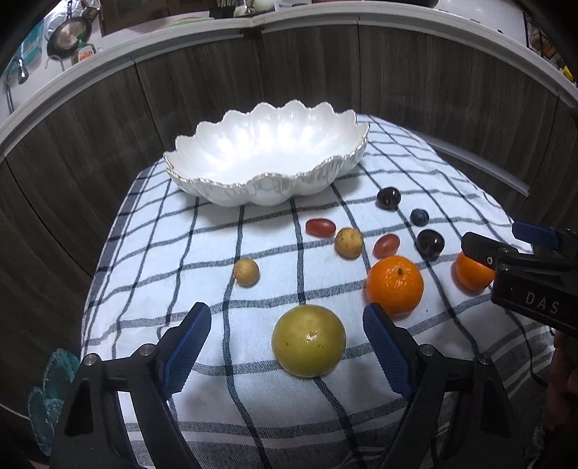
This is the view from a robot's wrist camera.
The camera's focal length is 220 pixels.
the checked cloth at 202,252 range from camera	220 mm
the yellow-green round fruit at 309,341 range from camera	114 mm
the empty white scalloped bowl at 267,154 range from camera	336 mm
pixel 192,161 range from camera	297 mm
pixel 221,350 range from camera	149 mm
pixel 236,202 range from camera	220 mm
